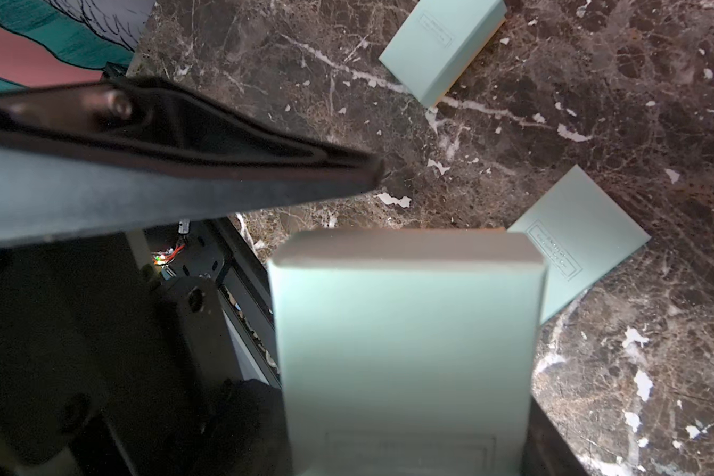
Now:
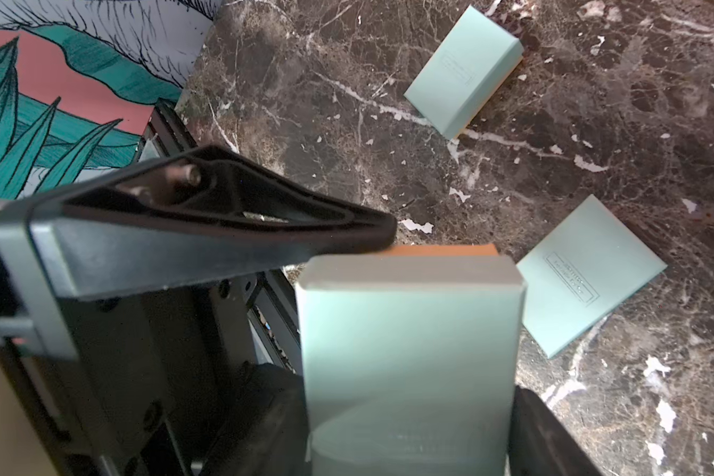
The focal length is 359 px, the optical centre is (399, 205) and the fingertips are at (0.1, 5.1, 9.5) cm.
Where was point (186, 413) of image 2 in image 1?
[138, 422]
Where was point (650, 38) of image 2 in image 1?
out of view
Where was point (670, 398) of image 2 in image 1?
[647, 368]
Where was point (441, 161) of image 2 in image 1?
[418, 131]
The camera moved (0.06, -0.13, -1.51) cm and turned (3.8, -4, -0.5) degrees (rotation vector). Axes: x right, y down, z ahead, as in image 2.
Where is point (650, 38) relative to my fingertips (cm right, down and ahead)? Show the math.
Match in image 1: out of view, so can't triangulate
Estimated depth ≈ 22.9 cm
Right of the camera ≈ 16.0 cm
Down from the camera ≈ -10.0 cm
Offset = (right, down, depth) - fingertips = (16.0, -10.0, 22.9) - (0.1, 5.1, 9.5) = (15.9, -15.1, 13.4) cm
Is that point where the fingertips would close? no
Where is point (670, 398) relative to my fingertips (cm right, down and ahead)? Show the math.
Match in image 1: (647, 368)
Lens distortion: small
With the camera's turn undone = (647, 368) rotated by (-3.8, 4, 0.5) degrees = (694, 410)
Shift in x = 694 - 670 = 24 px
Pixels from centre = 694 - 399 = 295 px
Depth = (focal length * move right - pixels from centre * move ahead) / shift = (359 * 0.06 - 295 * (-1.51)) / 24 = (21.54 - (-445.45)) / 24 = 466.99 / 24 = 19.5 cm
Right of the camera ≈ 14.8 cm
Down from the camera ≈ 9.8 cm
Offset = (right, down, depth) - fingertips = (14.8, 9.8, 19.5) - (0.1, 5.1, 9.5) = (14.7, 4.7, 10.0) cm
Is that point where the fingertips would close? no
